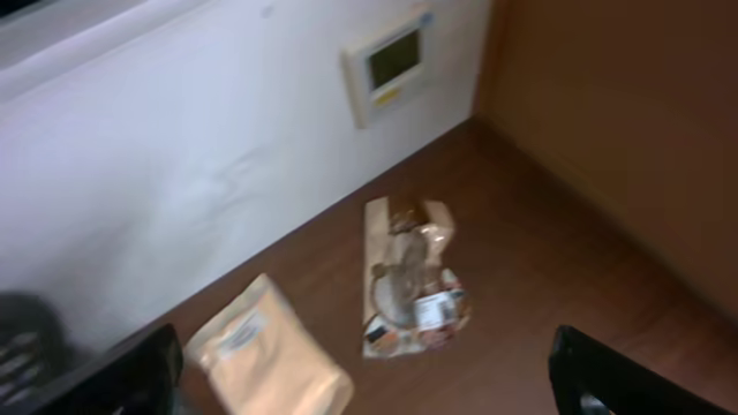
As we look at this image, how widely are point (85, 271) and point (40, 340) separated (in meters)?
0.096

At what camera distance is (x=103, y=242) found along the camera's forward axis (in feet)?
1.368

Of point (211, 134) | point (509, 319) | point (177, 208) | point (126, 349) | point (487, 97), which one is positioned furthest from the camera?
point (487, 97)

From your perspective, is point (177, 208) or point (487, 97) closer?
point (177, 208)

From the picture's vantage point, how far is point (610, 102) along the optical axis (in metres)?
0.457

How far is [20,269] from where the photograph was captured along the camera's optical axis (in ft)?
1.250

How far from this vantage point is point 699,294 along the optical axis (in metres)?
0.482

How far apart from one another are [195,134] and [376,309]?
0.323 m

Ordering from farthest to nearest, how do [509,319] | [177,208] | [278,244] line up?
[278,244] > [509,319] > [177,208]

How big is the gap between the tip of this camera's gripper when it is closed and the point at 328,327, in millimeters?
453

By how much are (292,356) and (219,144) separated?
28.6 centimetres

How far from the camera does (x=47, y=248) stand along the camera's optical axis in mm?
383

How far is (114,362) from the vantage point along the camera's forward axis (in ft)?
0.235

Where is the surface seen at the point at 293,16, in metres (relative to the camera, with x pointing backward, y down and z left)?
(-0.361, -0.184, 0.070)

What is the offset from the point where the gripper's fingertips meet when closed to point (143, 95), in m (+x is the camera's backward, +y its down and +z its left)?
(-0.238, -0.135, 0.199)

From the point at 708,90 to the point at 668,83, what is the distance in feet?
0.118

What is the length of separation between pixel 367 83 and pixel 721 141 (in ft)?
1.248

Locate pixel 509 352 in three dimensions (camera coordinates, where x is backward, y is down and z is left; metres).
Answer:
(-0.477, 0.187, -0.184)

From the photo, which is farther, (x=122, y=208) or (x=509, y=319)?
(x=509, y=319)

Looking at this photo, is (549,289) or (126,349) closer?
(126,349)

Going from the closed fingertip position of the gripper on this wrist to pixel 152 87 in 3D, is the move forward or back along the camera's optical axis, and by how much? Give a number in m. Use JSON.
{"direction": "forward", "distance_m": 0.238}

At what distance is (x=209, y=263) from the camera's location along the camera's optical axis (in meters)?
0.548

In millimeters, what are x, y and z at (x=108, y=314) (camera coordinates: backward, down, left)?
(-499, 145, 346)

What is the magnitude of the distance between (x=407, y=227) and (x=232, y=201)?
245mm

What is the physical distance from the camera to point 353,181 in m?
0.618

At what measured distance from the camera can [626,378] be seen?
68mm

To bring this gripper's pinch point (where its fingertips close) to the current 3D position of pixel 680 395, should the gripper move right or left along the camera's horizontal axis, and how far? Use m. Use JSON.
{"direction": "right", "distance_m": 0.052}
